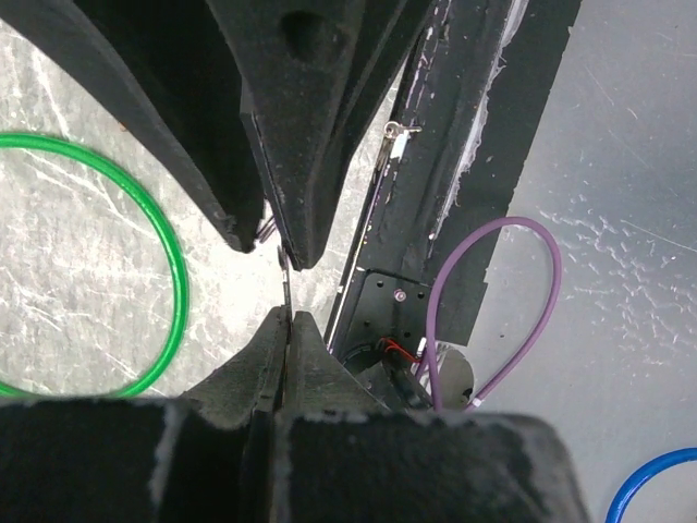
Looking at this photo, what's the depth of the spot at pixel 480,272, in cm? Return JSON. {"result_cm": 45.1}
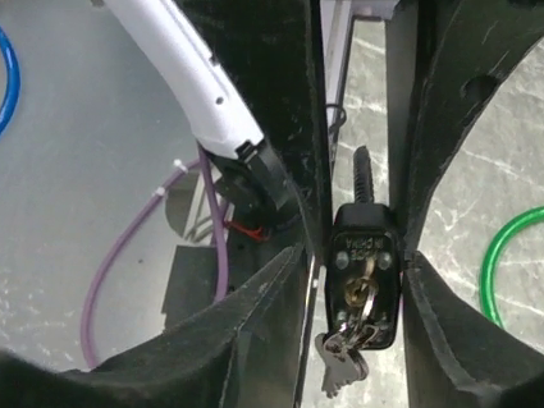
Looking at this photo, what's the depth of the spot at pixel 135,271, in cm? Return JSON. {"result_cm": 54.0}
